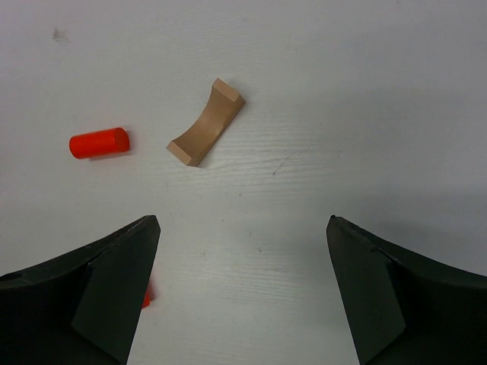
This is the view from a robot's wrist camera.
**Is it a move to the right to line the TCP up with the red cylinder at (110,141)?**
Nope.

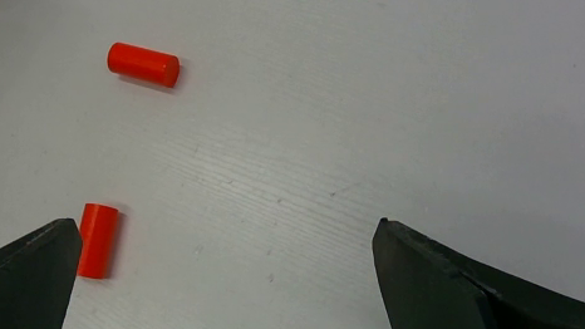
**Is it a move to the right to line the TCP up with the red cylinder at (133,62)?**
Nope.

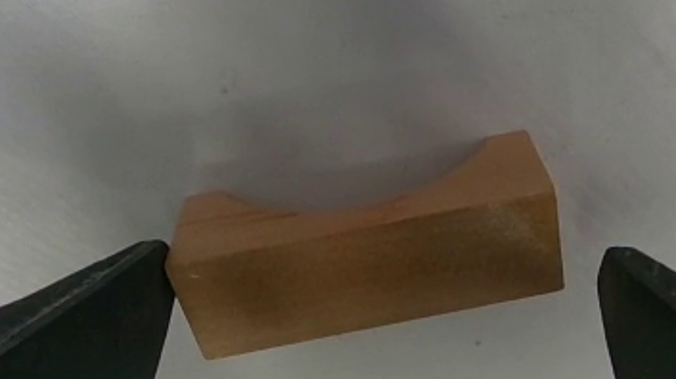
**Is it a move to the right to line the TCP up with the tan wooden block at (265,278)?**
Nope.

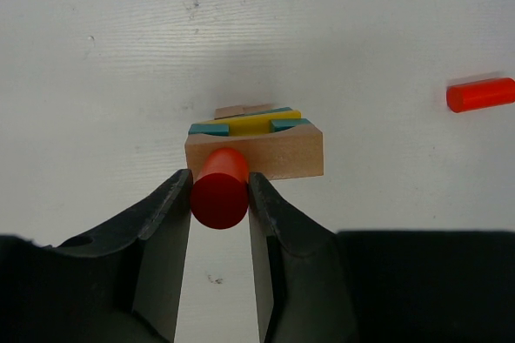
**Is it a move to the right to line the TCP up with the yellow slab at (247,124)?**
Yep.

